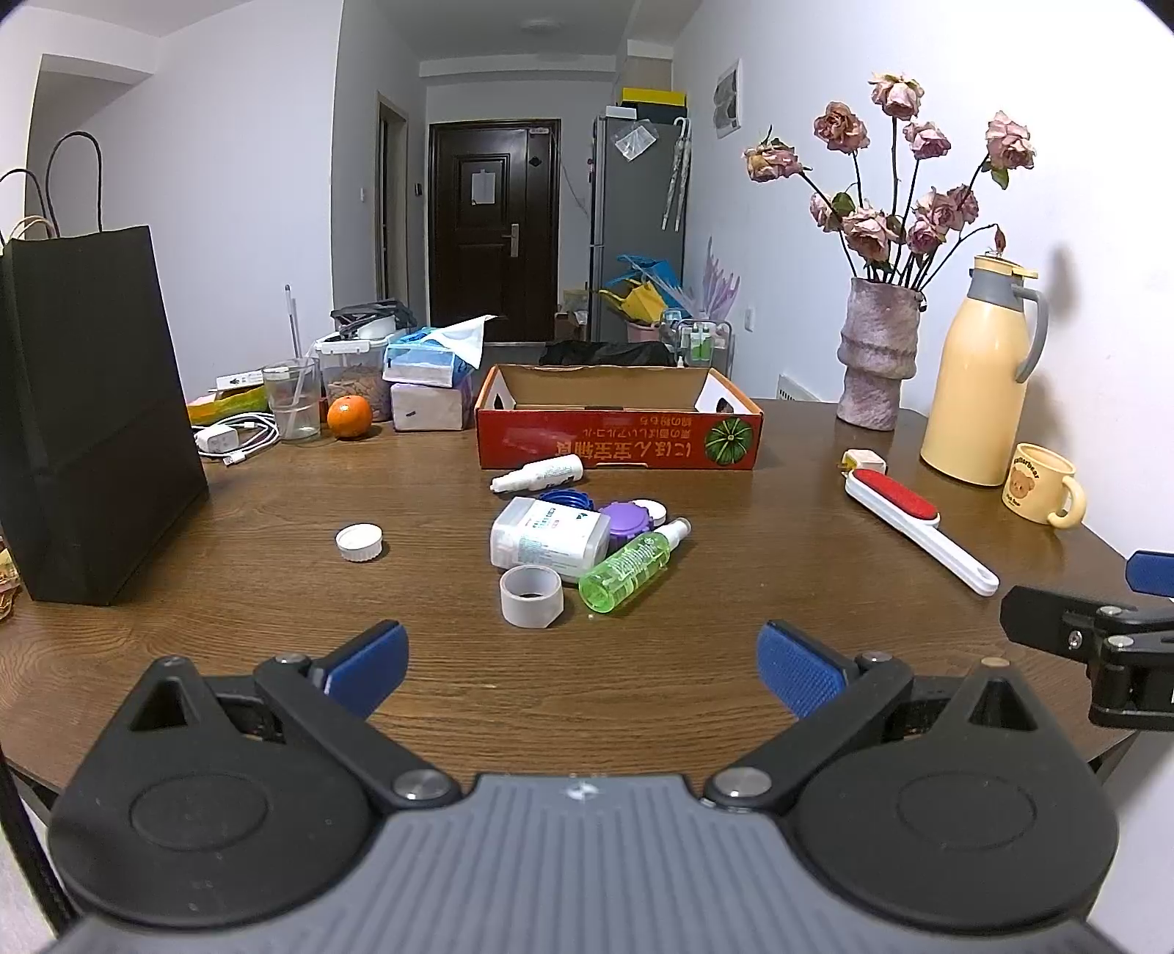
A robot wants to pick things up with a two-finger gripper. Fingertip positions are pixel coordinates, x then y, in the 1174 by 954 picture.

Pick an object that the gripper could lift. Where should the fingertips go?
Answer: [[329, 556], [393, 542]]

